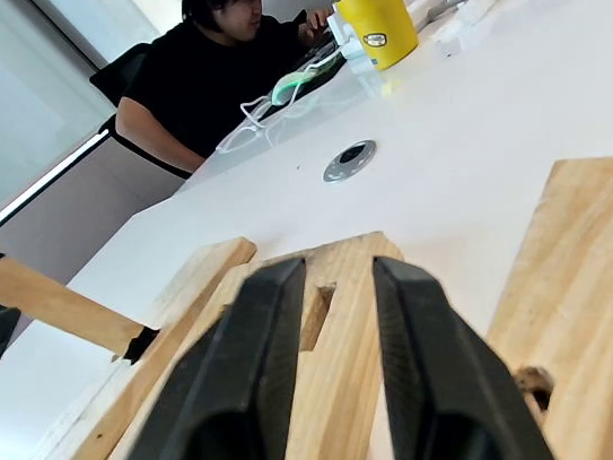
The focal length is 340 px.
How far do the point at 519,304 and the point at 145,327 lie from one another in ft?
0.80

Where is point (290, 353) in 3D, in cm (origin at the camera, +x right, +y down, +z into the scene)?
(-0.4, 2.9, 7.9)

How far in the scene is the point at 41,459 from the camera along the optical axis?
0.23m

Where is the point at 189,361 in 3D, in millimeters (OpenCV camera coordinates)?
(-22, 25, 65)

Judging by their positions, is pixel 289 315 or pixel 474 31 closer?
pixel 289 315

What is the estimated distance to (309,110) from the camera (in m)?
0.60

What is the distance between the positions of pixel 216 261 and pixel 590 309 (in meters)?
0.26

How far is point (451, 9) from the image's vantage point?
20.20 inches

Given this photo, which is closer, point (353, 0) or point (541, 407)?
point (541, 407)

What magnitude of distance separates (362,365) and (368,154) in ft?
0.71

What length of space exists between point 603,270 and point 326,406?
100 millimetres

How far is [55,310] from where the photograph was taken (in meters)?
0.22

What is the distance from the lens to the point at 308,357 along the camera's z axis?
0.14 m

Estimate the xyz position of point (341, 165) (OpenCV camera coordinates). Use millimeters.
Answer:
(34, -61, 329)

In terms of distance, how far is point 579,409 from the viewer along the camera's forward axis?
0.08 meters

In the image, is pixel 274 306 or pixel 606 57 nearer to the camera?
pixel 274 306

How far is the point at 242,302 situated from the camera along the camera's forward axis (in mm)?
75

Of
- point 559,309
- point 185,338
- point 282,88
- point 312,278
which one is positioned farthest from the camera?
point 282,88

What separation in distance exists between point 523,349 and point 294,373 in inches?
2.68

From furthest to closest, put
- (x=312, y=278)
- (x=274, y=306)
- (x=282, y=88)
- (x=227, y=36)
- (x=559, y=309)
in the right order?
(x=227, y=36)
(x=282, y=88)
(x=312, y=278)
(x=559, y=309)
(x=274, y=306)

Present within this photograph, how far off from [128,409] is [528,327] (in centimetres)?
23.8

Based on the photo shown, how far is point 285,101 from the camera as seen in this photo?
2.606 ft

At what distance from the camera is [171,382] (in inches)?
2.44
